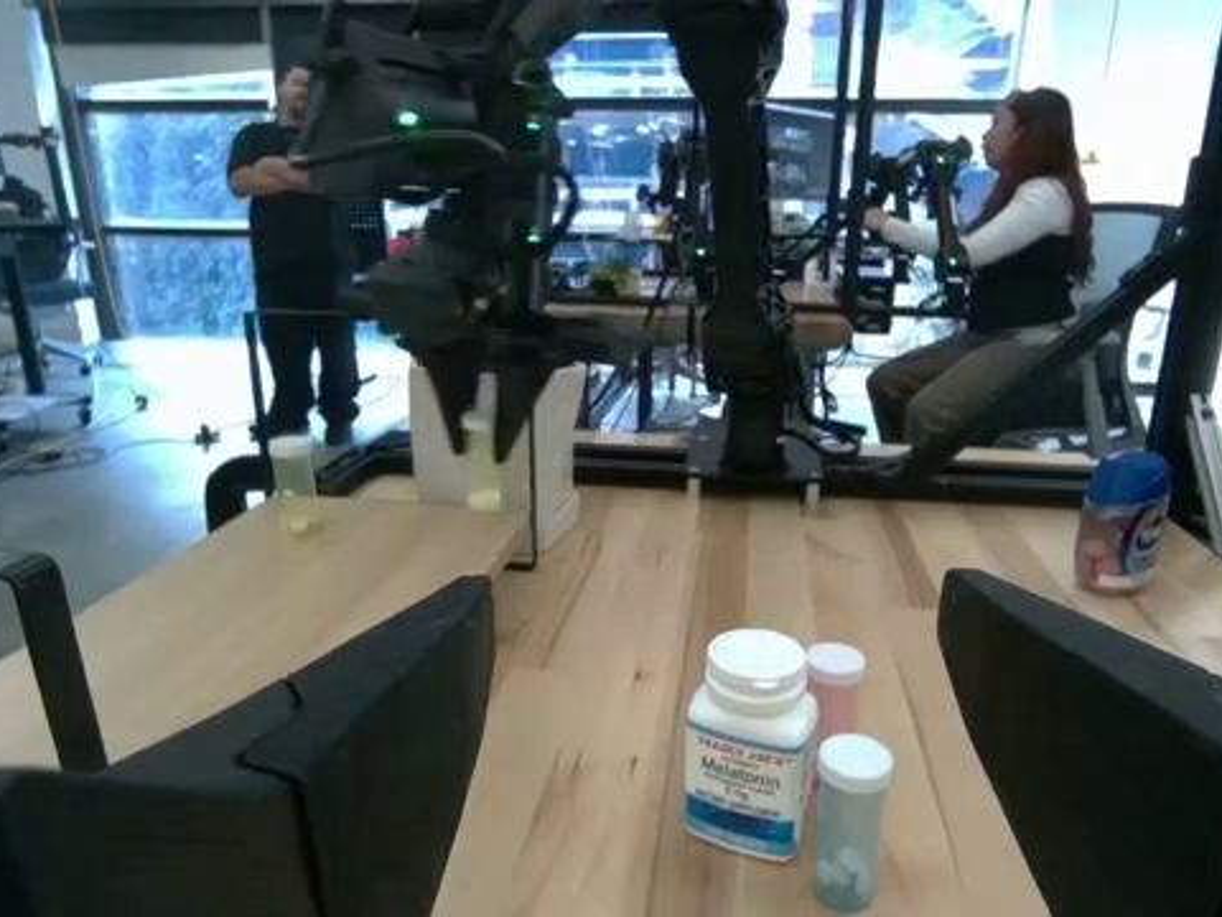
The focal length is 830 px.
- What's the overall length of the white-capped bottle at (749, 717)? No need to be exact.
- I make the white-capped bottle at (749, 717) about 90 mm.
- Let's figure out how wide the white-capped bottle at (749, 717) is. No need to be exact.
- About 49 mm across.
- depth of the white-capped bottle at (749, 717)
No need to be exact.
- Depth: 315 mm.
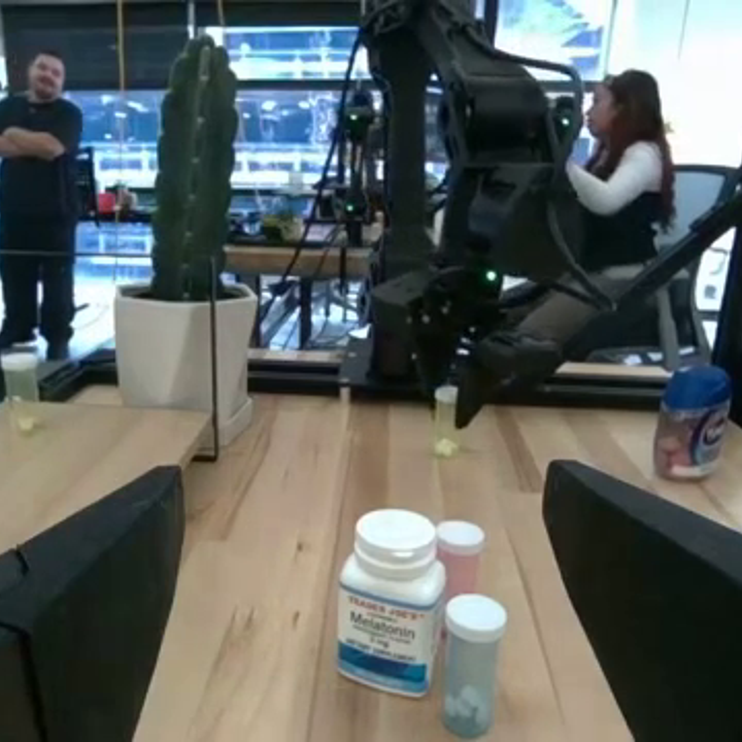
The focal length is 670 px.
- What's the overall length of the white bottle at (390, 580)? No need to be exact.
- I make the white bottle at (390, 580) about 90 mm.
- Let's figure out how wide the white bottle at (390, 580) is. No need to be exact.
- About 50 mm across.
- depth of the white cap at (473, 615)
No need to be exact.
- Depth: 297 mm.
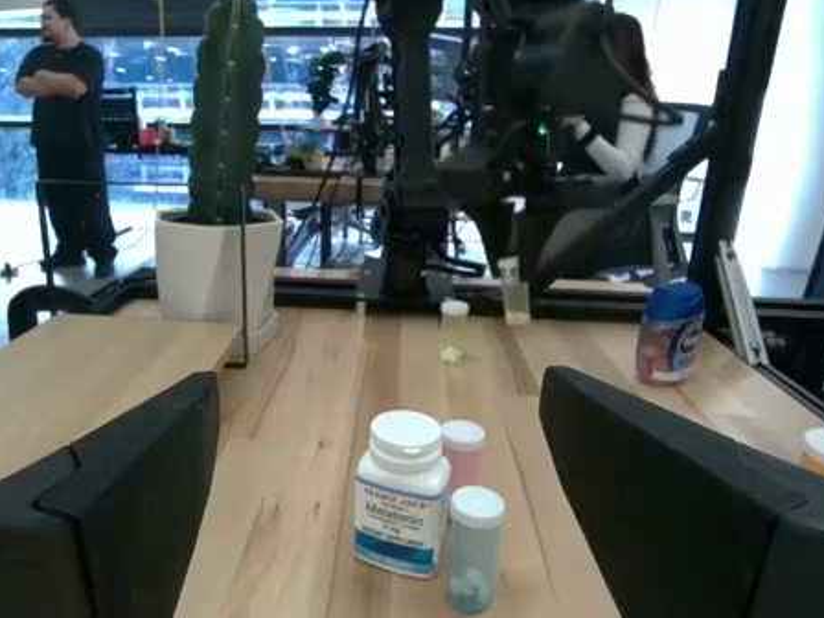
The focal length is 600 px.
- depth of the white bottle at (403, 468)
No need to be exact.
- Depth: 312 mm.
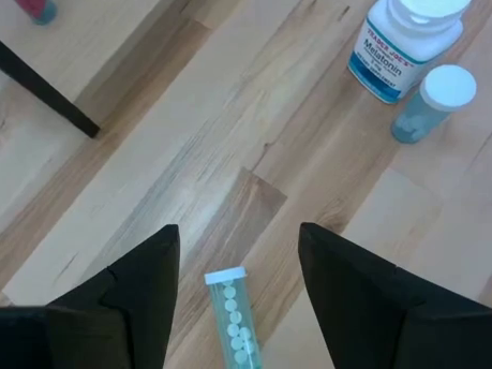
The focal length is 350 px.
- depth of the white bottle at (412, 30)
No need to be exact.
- Depth: 193 mm.
